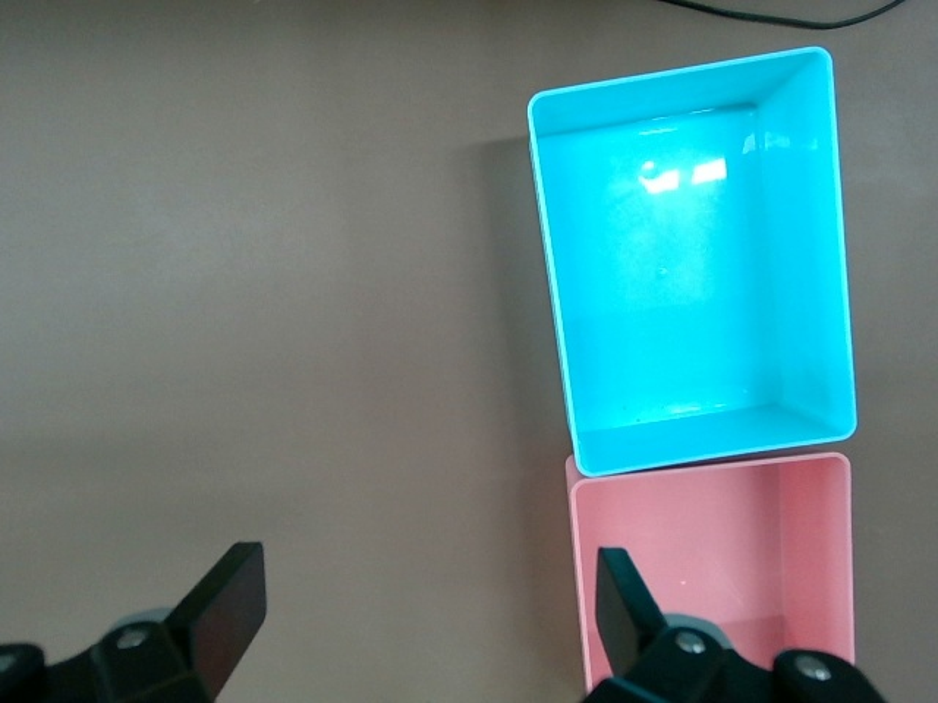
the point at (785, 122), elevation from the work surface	4.0 cm
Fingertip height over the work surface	41.6 cm
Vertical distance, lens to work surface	57.2 cm
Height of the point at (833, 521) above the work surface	7.8 cm
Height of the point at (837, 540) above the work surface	8.2 cm
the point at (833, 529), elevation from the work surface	7.8 cm
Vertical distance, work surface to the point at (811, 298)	5.8 cm
